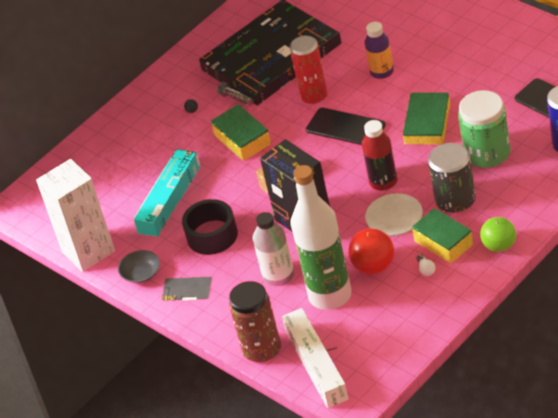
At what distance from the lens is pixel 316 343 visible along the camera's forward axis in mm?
3435

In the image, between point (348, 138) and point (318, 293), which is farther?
point (348, 138)

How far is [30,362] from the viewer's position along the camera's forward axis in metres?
4.156

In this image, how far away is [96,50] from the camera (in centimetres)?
393.4

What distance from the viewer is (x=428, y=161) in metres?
3.601

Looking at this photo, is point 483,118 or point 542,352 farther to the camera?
point 542,352

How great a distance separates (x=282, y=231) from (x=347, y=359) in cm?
25.6

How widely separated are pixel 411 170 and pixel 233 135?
0.346 metres

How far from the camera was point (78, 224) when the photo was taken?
3.634 metres

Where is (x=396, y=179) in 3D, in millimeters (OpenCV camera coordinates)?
(213, -53, 3725)

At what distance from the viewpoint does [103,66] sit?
13.018ft

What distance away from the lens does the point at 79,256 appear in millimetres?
3678

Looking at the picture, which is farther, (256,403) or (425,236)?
(256,403)

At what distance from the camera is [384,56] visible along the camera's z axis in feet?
12.780

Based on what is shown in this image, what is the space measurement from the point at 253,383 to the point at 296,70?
2.254ft

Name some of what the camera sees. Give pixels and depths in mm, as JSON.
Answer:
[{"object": "jar", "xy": [485, 128], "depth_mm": 3639}]

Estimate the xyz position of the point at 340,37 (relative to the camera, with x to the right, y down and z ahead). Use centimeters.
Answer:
(12.1, -33.6, 401.2)

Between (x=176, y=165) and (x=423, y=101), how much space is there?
0.476 meters
